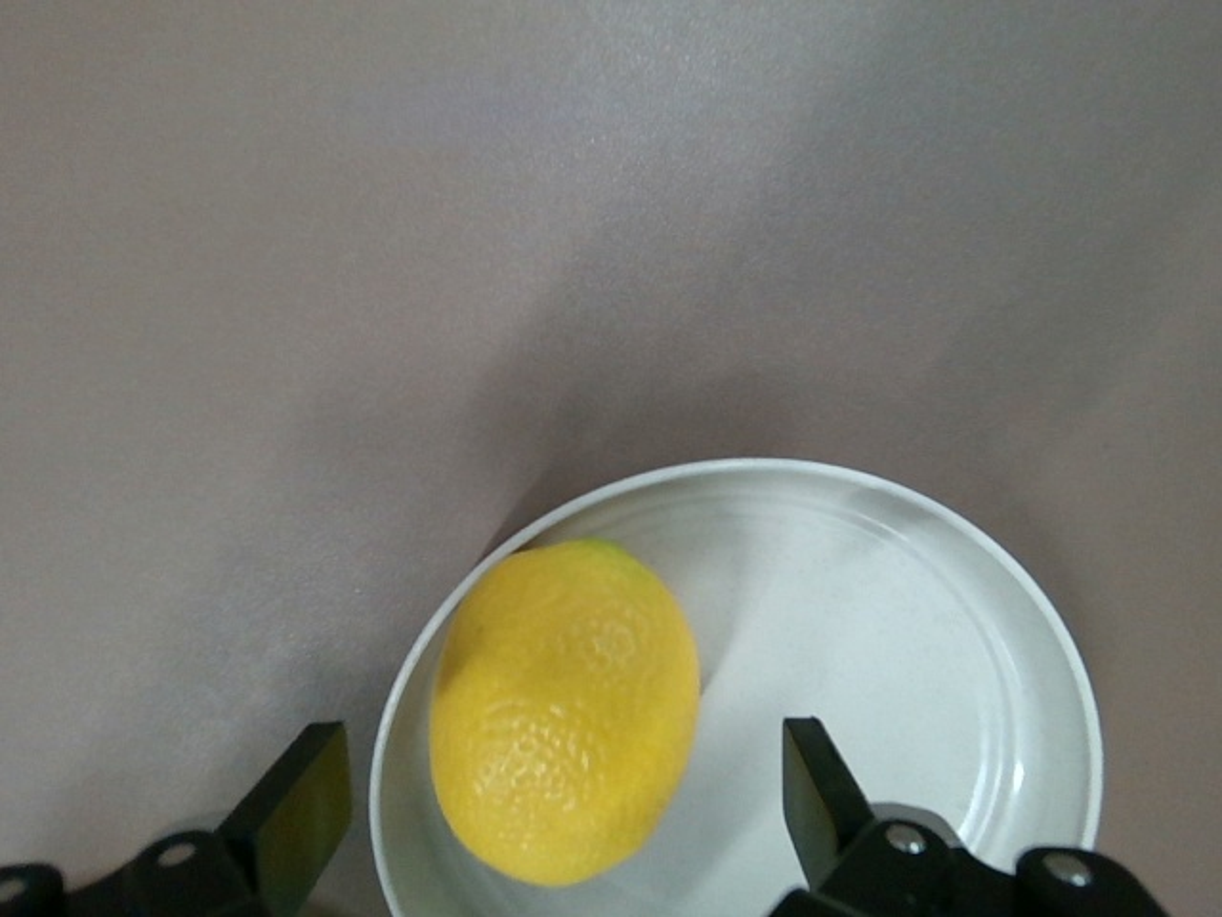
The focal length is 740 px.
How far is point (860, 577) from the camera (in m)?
0.213
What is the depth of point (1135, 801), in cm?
24.2
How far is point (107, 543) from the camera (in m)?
0.215
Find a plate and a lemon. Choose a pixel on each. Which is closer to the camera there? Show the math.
Plate: at (917, 631), depth ~ 21.5 cm
Lemon: at (564, 713), depth ~ 16.2 cm
Comparison: 16.2 < 21.5
Closer: lemon
